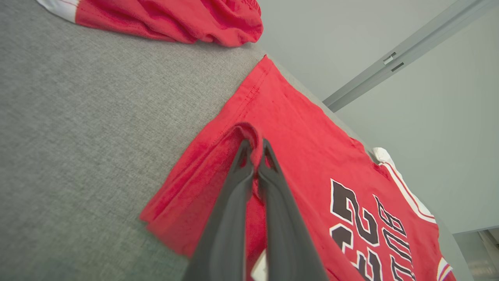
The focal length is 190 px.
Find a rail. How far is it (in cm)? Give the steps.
Location: (409, 51)
Endpoints: (403, 40), (416, 59)
Apparent size = √((416 - 403)² + (59 - 40)²) = 23 px
Actual size ≈ 6.1 cm
Depth = focal length · actual size / apparent size = 190 · 6.1 / 23 = 50.4 cm
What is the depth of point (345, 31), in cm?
50.1
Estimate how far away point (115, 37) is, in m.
0.141
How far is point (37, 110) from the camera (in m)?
0.093
